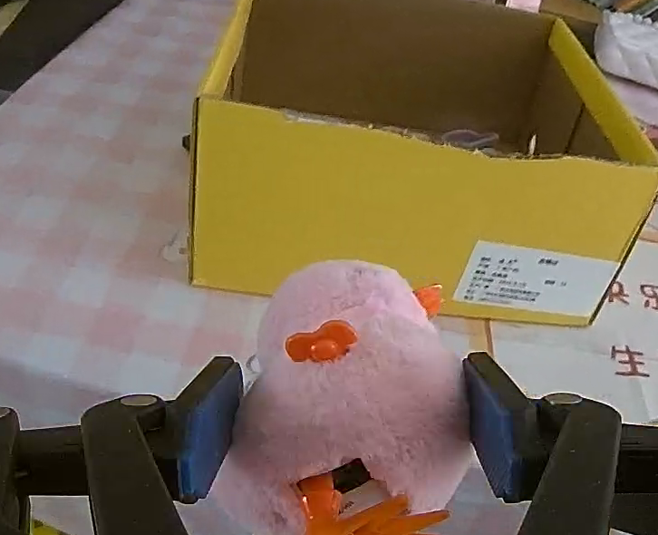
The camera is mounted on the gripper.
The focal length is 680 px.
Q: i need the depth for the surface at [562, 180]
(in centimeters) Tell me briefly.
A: The camera is separated from the surface at [562, 180] by 31.7 cm.
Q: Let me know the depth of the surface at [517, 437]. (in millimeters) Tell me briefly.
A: The depth of the surface at [517, 437] is 103 mm.
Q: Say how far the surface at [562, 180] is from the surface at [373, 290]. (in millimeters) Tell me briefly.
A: As the crow flies, the surface at [562, 180] to the surface at [373, 290] is 205 mm.
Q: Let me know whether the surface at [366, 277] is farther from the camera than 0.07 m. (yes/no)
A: Yes.
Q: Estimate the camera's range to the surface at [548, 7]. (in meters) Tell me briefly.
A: The distance from the camera to the surface at [548, 7] is 0.758 m.
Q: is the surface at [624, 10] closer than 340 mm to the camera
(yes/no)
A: No.
